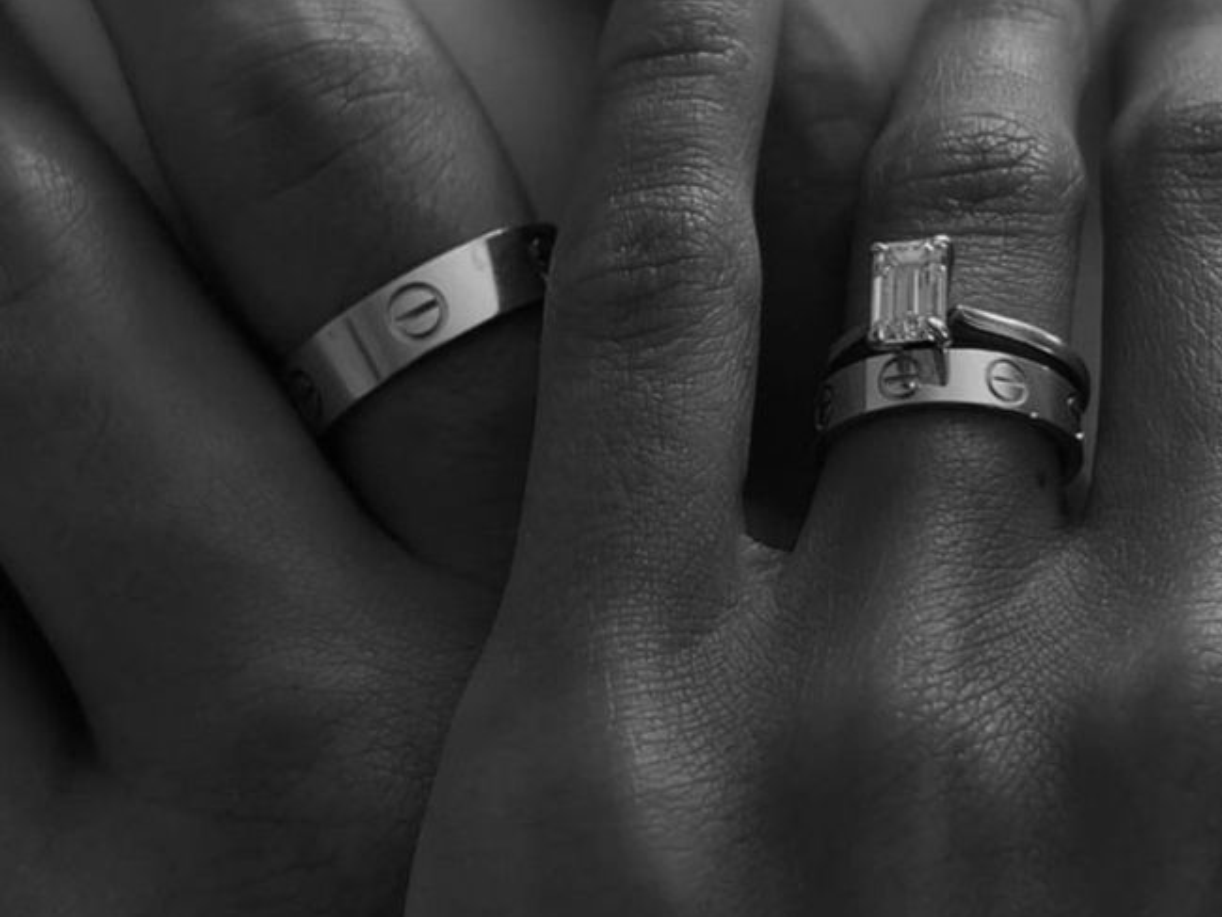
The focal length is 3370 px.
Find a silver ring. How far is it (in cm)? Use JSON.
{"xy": [417, 319], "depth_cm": 24.8}
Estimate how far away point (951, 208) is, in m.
0.247
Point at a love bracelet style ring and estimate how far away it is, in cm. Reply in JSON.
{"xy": [949, 356], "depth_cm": 23.9}
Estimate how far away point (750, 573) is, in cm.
23.9
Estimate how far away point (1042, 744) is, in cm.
23.3
